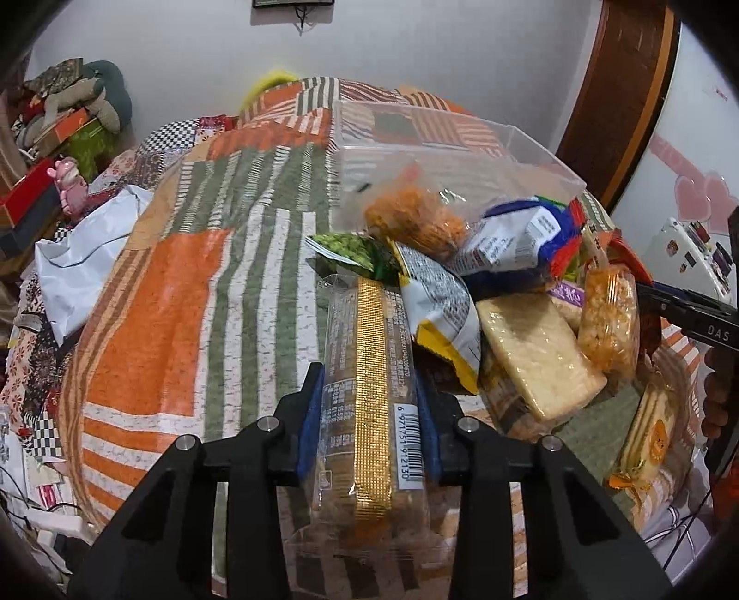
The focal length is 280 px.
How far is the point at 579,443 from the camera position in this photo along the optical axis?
116 millimetres

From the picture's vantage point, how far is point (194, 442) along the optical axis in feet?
0.204

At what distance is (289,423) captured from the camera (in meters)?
0.079

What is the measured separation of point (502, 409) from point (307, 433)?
0.097m

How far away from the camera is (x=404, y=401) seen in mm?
96

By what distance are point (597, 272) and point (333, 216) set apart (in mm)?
212

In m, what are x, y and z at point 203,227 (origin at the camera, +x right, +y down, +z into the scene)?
(-0.164, -0.070, 0.238)

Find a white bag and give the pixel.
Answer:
(88, 249)

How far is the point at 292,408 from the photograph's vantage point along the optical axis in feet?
0.282

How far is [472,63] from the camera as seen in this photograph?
3.986 ft

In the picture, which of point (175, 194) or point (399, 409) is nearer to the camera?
point (399, 409)

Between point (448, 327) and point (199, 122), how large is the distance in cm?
104.6

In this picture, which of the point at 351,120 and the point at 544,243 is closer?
the point at 544,243

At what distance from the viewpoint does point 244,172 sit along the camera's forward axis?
0.272 meters

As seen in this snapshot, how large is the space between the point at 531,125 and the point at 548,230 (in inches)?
91.57

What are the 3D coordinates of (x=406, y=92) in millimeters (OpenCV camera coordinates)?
(109, -638, 705)

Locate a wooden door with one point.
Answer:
(619,93)

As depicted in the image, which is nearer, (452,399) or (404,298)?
(452,399)

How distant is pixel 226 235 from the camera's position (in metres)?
0.225

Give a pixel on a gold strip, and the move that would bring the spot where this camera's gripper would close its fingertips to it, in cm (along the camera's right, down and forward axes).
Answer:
(370, 393), offset (0.0, -0.1, -3.3)

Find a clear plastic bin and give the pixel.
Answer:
(444, 153)
